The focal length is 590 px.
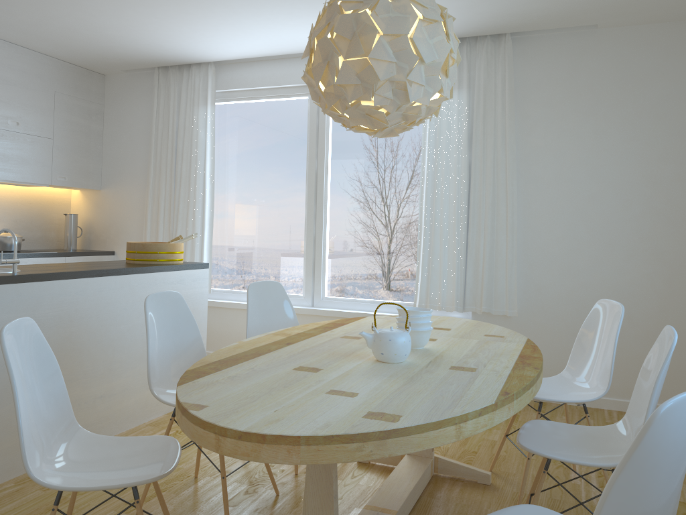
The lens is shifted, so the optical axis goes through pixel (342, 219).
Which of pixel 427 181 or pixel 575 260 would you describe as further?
pixel 427 181

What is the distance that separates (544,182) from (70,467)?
11.8 ft

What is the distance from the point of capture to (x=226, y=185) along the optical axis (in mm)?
5488

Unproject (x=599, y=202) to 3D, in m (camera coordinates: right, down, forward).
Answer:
(1.83, -0.13, 4.22)

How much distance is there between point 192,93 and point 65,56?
3.78 ft

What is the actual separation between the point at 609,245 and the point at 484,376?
2674 mm

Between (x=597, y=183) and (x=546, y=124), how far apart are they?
0.57 metres

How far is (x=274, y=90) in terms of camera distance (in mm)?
5294

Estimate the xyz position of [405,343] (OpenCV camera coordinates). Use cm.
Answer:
(22, 44, 211)

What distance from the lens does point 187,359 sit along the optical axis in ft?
8.97

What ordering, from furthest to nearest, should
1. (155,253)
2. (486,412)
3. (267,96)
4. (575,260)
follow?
1. (267,96)
2. (575,260)
3. (155,253)
4. (486,412)

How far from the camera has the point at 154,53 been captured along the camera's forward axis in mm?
5153

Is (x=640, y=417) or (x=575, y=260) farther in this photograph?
(x=575, y=260)

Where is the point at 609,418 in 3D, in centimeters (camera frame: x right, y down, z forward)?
(178, 132, 396)

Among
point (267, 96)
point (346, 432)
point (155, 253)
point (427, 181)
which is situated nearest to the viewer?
point (346, 432)

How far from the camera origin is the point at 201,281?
163 inches

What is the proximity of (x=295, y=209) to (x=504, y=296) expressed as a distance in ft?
6.36

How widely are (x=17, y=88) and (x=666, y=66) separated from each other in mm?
5074

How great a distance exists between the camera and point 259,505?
8.42 ft

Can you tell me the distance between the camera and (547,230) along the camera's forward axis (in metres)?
4.35

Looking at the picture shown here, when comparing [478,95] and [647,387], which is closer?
[647,387]

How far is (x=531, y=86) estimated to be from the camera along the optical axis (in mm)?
4422

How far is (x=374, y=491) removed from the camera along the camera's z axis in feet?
8.98
